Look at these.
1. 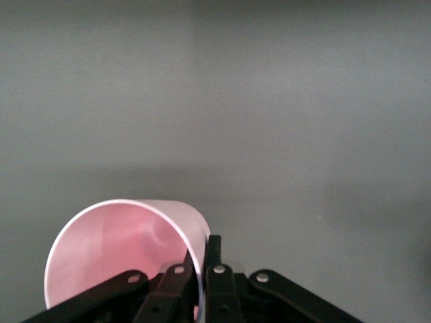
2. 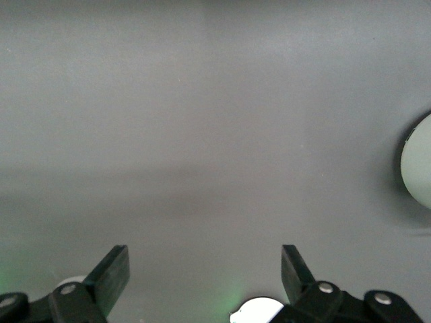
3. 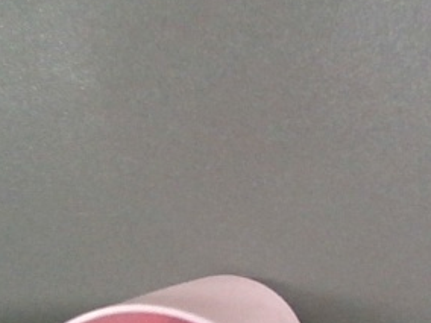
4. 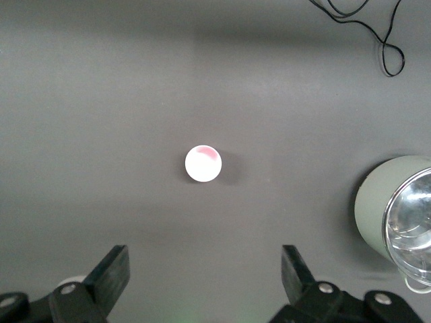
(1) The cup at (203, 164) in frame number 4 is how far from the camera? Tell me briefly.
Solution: Close to 62 centimetres.
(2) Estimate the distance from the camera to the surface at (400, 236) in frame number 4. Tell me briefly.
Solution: Close to 60 centimetres.
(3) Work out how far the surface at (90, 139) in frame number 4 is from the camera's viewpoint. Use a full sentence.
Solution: The surface at (90, 139) in frame number 4 sits about 63 centimetres away.
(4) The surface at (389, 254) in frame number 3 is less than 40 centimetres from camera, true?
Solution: Yep.
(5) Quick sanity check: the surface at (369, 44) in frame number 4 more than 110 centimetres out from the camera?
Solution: Nope.
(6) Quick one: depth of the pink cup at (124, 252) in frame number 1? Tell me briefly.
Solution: Looks like 21 centimetres.
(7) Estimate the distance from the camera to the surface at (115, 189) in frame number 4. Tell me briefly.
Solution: Depth: 64 centimetres.
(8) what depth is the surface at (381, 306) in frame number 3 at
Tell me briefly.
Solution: About 21 centimetres.
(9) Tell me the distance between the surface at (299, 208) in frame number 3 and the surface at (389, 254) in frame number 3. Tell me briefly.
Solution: Around 4 centimetres.
